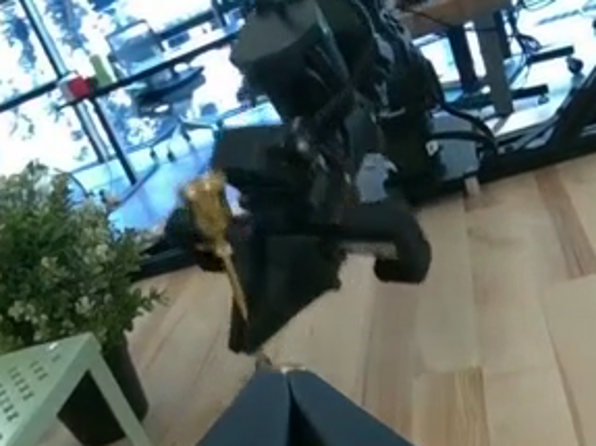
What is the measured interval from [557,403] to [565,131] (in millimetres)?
375

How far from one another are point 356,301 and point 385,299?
1.15 inches

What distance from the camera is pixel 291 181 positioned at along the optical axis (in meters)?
0.43

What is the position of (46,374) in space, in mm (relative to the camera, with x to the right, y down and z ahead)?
(-137, 83, 349)

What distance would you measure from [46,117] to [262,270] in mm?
4663

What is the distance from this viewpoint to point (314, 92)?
1.520 ft

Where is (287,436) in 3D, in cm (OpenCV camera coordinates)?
(-0.1, 2.6, 7.9)

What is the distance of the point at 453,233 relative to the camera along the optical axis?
0.68m

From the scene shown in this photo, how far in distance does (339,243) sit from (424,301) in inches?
6.79

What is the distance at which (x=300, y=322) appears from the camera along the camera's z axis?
0.62 m

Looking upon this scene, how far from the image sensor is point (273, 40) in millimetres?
457

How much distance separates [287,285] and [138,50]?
14.448 feet

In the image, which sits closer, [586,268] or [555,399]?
[555,399]

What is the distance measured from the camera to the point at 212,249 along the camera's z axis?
0.46 metres

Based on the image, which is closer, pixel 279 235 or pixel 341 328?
pixel 279 235

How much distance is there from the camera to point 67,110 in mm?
4656

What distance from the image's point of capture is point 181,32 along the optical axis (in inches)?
177.01

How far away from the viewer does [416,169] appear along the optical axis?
741 mm

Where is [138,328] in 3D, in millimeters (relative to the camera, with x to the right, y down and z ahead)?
(-181, 120, 739)

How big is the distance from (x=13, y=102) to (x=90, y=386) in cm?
466.7

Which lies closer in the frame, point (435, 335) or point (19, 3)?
point (435, 335)

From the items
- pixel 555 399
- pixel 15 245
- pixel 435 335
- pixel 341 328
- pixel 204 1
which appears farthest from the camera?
pixel 204 1

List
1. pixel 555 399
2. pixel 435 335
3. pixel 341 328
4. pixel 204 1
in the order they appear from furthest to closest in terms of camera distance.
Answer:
1. pixel 204 1
2. pixel 341 328
3. pixel 435 335
4. pixel 555 399
